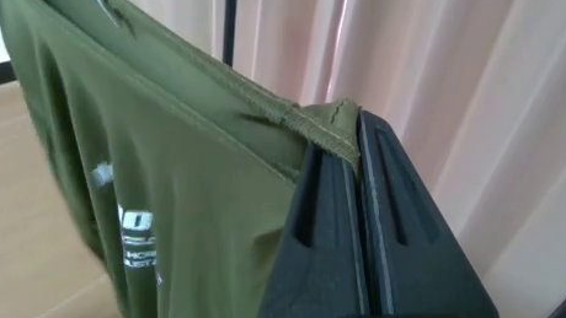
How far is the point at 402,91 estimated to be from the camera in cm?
76.7

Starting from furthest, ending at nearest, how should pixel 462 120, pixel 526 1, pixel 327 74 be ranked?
pixel 327 74 > pixel 462 120 > pixel 526 1

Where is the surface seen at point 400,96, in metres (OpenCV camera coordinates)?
(0.233, -0.123, 0.776)

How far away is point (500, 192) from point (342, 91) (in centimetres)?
38.0

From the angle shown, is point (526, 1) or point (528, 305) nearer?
point (526, 1)

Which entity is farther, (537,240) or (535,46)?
(537,240)

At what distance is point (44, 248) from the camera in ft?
3.97

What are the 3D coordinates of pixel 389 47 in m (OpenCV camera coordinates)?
(0.206, -0.215, 0.754)

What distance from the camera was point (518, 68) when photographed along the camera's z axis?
0.59m

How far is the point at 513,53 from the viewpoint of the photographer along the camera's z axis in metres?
0.59

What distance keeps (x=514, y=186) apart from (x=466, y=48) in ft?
0.86

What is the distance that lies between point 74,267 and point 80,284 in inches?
2.42

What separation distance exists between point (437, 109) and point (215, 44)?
0.67m

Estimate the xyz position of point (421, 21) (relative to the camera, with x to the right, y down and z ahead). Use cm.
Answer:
(24.1, -24.0, 67.3)

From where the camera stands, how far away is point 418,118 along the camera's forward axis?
2.520ft

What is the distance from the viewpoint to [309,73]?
3.071ft

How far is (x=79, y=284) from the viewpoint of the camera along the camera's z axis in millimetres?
1144

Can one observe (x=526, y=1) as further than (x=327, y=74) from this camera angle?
No

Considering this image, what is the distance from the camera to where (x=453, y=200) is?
0.80 meters

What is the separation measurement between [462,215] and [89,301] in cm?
94.9

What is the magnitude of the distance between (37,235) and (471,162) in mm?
1189

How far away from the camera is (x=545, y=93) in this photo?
572 mm

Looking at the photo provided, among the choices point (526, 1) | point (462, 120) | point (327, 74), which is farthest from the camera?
point (327, 74)
